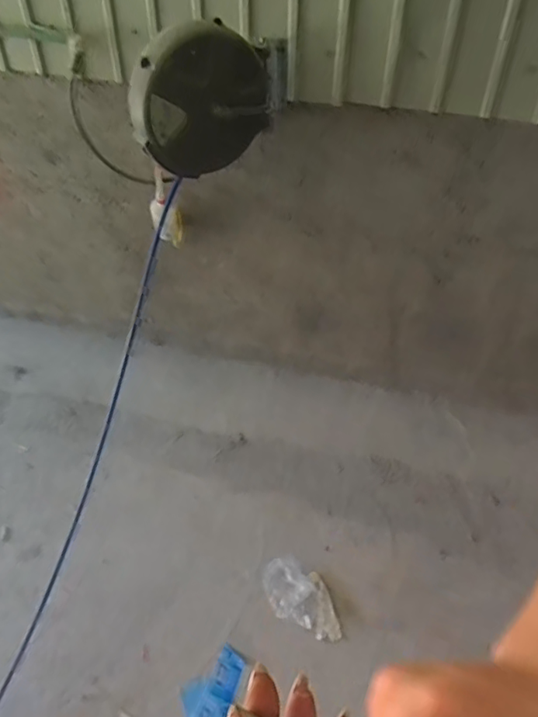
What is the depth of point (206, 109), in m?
1.102
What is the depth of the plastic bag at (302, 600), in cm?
134.7
